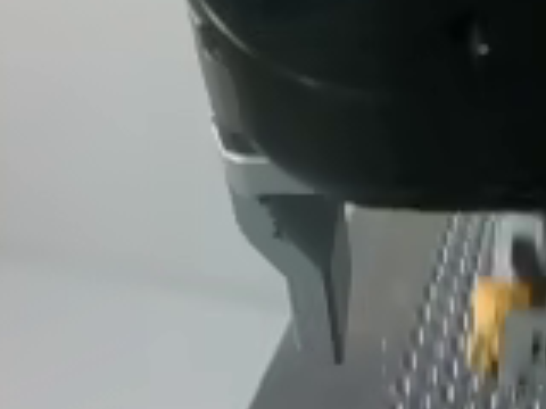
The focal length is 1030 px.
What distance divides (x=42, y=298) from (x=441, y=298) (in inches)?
48.61

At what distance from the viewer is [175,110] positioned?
1541 millimetres

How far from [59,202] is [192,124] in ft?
0.91

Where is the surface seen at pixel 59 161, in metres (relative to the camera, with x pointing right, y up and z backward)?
(-0.314, 0.061, -1.644)

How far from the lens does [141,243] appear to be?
1.68 metres

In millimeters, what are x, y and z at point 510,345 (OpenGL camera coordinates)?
(65, -39, -281)

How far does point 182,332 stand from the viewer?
1.62 metres

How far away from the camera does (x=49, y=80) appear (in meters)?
1.58

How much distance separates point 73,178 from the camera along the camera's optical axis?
1.65m

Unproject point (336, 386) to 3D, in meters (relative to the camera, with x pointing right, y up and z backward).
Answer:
(0.028, -0.082, -0.463)

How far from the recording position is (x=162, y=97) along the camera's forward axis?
153.6 cm

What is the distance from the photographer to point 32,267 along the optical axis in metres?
1.75

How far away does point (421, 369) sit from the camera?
474 mm

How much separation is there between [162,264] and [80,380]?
25.0 cm

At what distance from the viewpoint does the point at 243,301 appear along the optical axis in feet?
5.52

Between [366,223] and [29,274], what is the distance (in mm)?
1223
